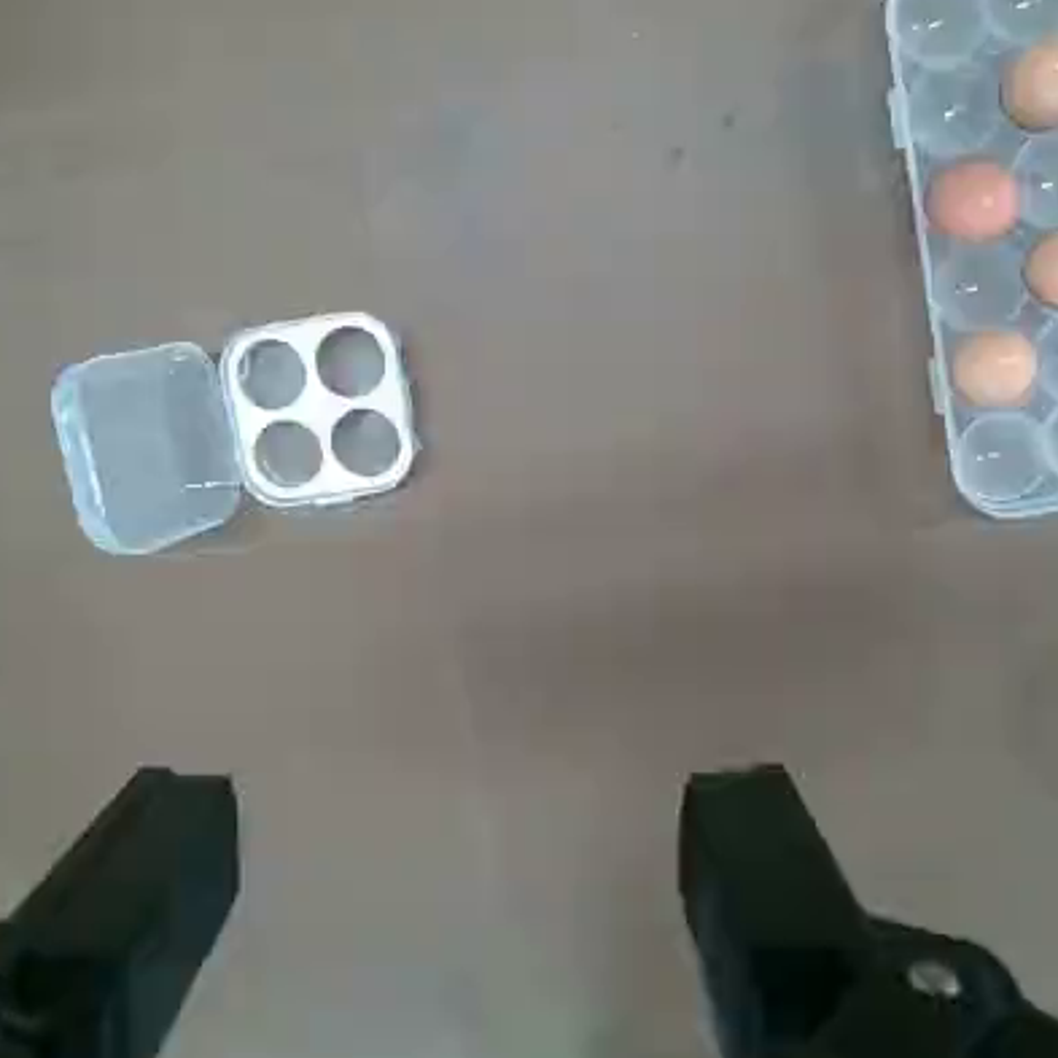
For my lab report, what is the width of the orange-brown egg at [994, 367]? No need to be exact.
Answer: 4 cm
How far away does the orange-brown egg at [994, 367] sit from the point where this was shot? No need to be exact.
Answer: 54 cm
